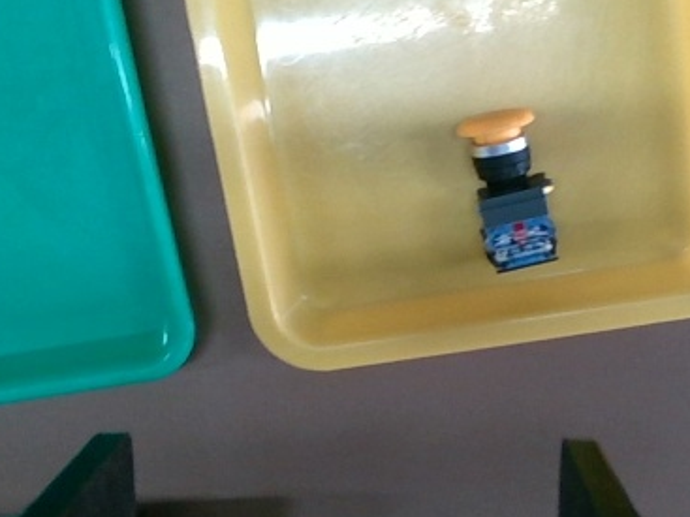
What's the range from the camera to the orange button located at <506, 181> in m?
=> about 0.363 meters
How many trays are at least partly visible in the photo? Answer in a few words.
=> Two trays
How far do the fingertips need to slide left or right to match up with the yellow tray located at <679, 21> in m?
=> 0.154 meters to the right
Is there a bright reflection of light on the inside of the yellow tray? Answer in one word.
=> Yes
How should I move, left or right, to get my gripper in line with the orange button located at <506, 181>?
=> right
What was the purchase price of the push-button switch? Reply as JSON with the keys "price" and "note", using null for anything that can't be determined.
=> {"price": null, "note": "The photo doesn't show what the switch cost, so I can't tell."}
